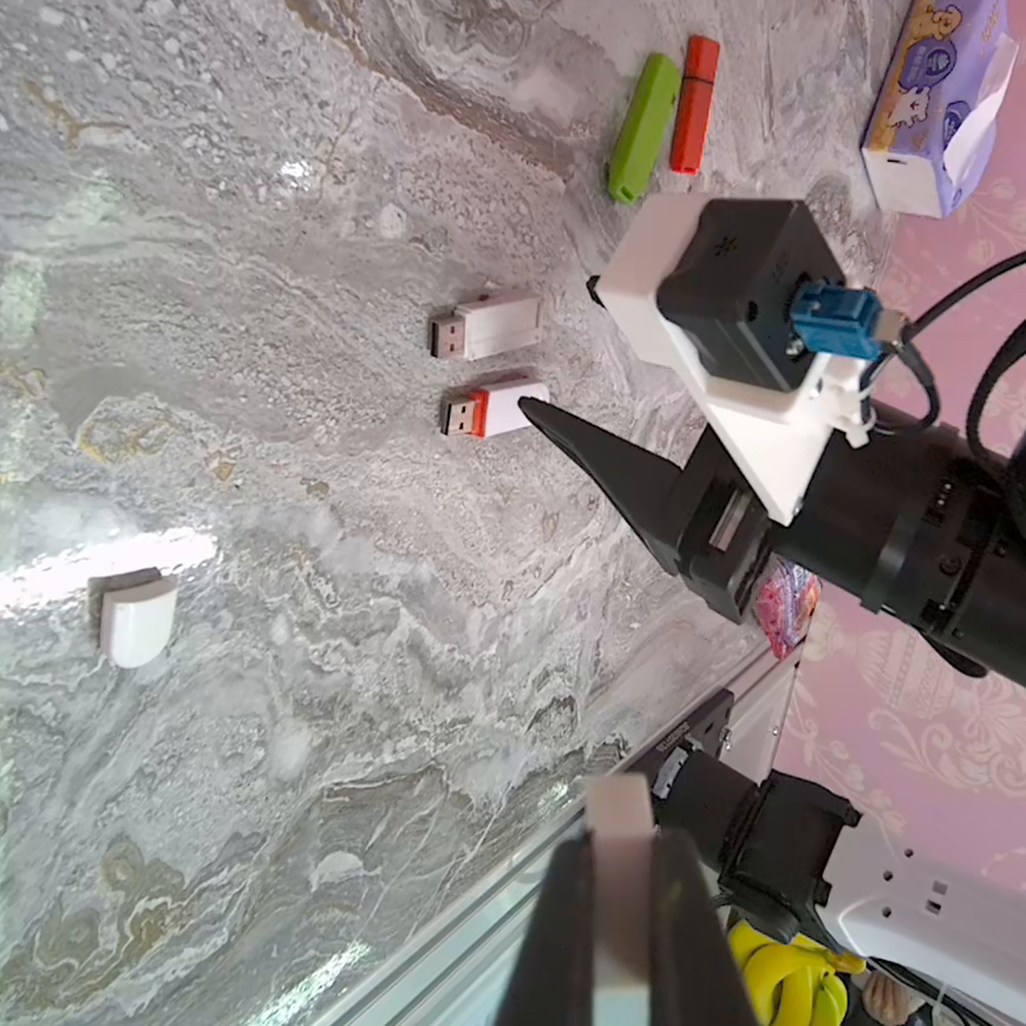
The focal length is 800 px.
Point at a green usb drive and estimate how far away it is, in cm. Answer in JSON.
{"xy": [660, 78], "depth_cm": 33.4}
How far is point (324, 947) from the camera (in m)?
0.32
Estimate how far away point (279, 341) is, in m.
0.23
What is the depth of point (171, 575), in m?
0.22
